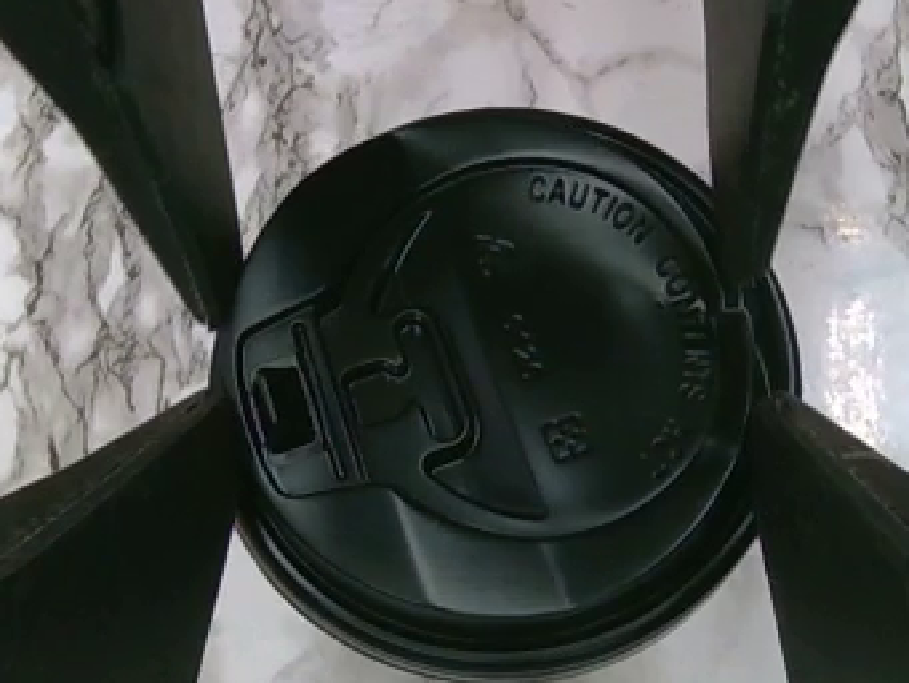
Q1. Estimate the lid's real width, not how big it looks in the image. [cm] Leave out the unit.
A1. 7.4

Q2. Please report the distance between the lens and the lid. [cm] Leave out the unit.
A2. 15.0

